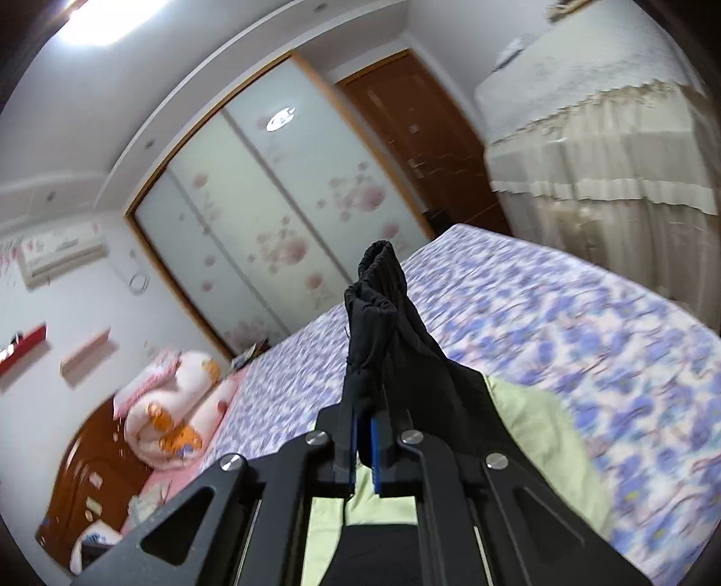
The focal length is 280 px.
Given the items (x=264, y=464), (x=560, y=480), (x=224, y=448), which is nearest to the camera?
(x=264, y=464)

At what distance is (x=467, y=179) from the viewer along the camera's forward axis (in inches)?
98.33

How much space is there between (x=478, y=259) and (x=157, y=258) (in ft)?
8.904

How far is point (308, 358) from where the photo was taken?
120.7 centimetres

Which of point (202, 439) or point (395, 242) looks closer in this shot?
point (202, 439)

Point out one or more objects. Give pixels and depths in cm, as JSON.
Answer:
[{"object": "brown door", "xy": [423, 135], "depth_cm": 232.8}, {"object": "sliding flowered wardrobe", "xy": [270, 217], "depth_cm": 203.5}, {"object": "bed", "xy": [563, 325], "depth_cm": 42.9}]

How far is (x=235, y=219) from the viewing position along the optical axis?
203.3 cm

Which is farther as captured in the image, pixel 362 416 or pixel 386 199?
pixel 386 199

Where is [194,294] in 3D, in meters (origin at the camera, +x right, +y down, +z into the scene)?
(-1.592, -0.141, 2.284)

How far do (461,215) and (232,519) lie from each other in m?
2.971

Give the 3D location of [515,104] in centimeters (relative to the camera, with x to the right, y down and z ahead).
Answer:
(81.7, -108.5, 98.5)

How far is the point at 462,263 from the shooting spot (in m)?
0.954

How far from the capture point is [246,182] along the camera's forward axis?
1.917 meters

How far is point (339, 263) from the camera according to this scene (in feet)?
7.180

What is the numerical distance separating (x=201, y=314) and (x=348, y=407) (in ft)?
9.005

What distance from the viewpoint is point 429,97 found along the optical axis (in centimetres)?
214.1

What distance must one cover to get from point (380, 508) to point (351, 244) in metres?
1.956

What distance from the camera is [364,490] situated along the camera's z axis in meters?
0.413
